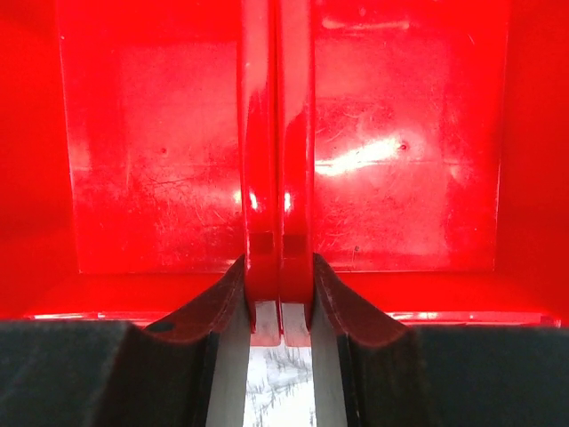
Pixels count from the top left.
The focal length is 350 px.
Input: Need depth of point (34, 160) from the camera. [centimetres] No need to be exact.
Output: 16 cm
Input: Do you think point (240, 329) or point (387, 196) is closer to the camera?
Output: point (240, 329)
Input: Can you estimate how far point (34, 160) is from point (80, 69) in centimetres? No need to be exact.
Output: 5 cm
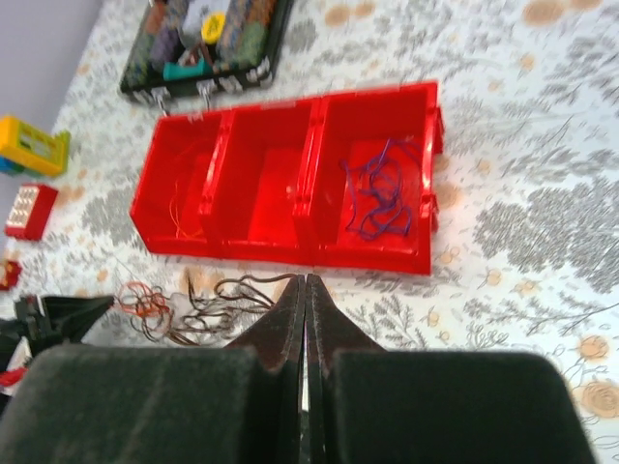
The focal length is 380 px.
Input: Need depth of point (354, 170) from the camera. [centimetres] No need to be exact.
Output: 45 cm
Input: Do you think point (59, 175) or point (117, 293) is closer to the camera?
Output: point (117, 293)
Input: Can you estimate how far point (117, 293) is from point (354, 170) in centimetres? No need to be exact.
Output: 38 cm
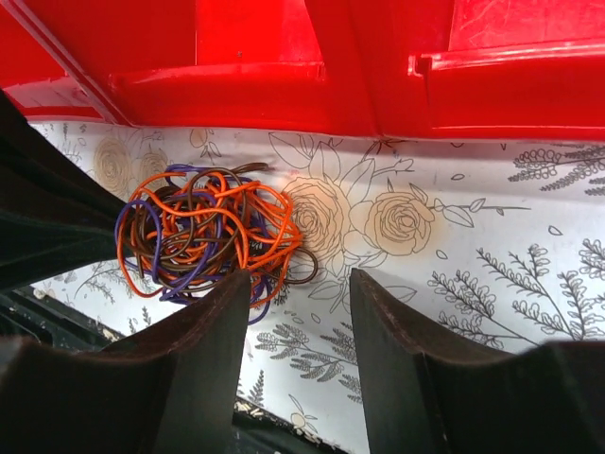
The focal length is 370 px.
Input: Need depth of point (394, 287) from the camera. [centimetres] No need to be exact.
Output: 15 cm
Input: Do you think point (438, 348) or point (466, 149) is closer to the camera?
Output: point (438, 348)
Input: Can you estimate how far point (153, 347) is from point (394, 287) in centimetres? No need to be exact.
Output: 11 cm
